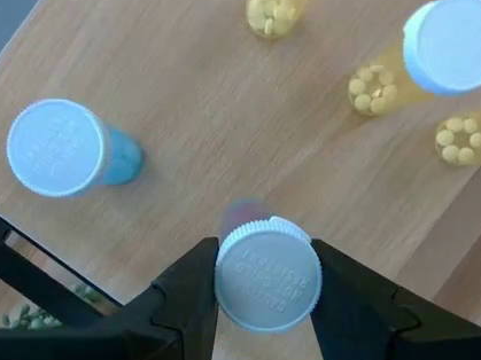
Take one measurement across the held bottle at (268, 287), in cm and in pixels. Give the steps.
Actual size ≈ 2.8 cm
Opposite edges: (268, 218), (268, 331)
Size in the image = 331 - 218 = 113 px
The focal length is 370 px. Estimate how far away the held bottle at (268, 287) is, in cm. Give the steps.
Depth = focal length × actual size / size in the image = 370 × 2.8 / 113 = 9.2 cm
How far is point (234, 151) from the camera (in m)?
0.16
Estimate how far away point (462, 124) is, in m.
0.16
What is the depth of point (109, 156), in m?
0.10
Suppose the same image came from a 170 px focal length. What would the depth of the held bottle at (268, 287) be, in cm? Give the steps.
Depth = focal length × actual size / size in the image = 170 × 2.8 / 113 = 4.2 cm
